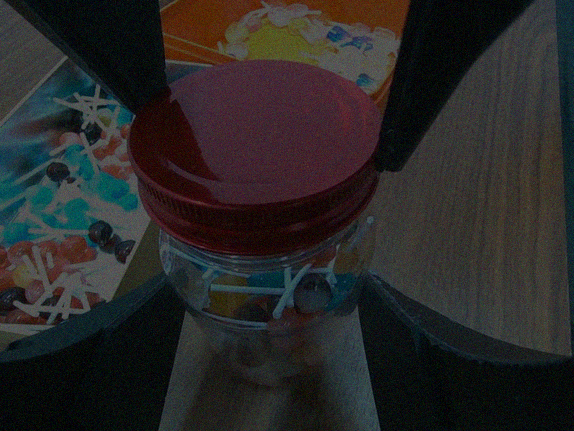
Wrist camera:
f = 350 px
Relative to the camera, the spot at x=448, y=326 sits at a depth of 3.4 in.
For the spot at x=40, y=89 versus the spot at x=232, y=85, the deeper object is the spot at x=40, y=89.
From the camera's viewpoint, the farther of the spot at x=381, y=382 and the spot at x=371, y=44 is the spot at x=371, y=44.
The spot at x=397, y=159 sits 2.9 in from the camera.
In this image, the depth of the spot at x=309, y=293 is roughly 3.6 in.
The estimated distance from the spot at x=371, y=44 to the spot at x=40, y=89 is 10.8 in.
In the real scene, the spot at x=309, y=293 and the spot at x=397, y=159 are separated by 1.6 in, point to point.
